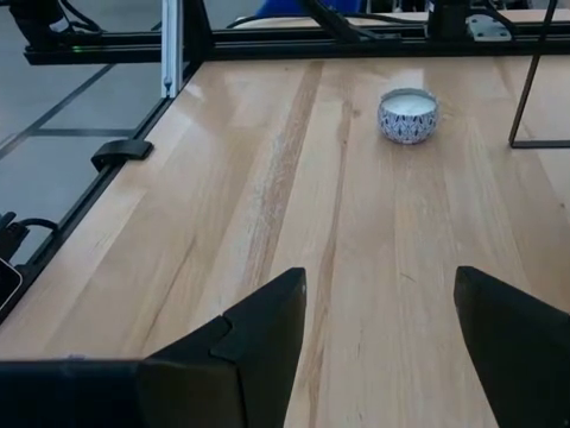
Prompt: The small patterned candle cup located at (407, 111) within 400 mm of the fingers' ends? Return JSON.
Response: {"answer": true}

